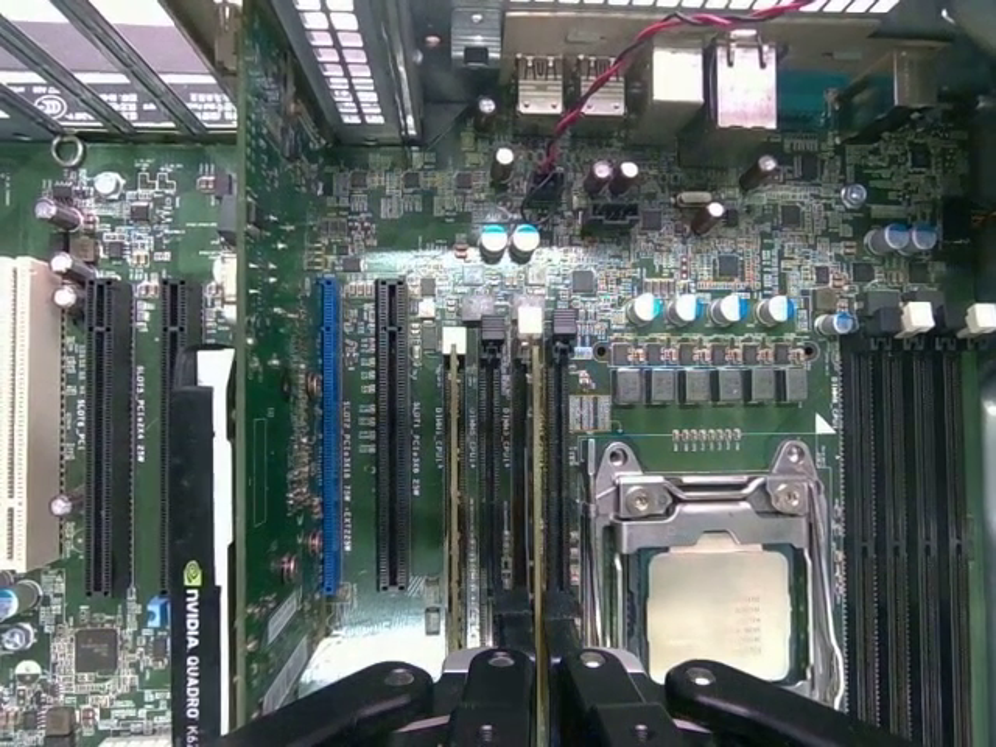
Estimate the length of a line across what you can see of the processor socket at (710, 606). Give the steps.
Real size: about 4.3 cm
Endpoints: (647, 608), (790, 604)
Apparent size = sqrt((790 - 647)^2 + (608 - 604)^2) = 143 px
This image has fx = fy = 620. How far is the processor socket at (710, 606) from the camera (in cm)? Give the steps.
Distance = focal length * real size / apparent size = 620 * 4.3 / 143 = 18.6 cm
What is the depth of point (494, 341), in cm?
17.1
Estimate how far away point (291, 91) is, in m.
0.141
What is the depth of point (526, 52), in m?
0.168
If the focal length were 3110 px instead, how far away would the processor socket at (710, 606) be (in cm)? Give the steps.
Distance = focal length * real size / apparent size = 3110 * 4.3 / 143 = 93.5 cm
